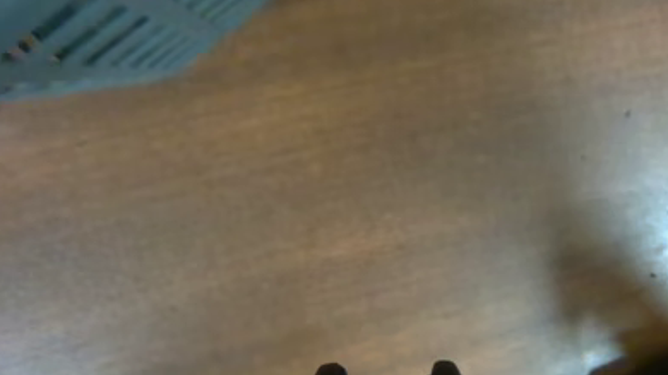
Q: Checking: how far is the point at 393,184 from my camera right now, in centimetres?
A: 36 cm.
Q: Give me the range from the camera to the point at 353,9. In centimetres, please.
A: 35 cm.
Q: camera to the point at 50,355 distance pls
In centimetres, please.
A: 37 cm.
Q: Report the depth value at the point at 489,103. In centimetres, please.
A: 35 cm.
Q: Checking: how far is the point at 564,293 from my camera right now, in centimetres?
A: 36 cm.
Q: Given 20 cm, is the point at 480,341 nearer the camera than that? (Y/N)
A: N.
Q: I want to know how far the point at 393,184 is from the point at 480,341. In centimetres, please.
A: 12 cm.
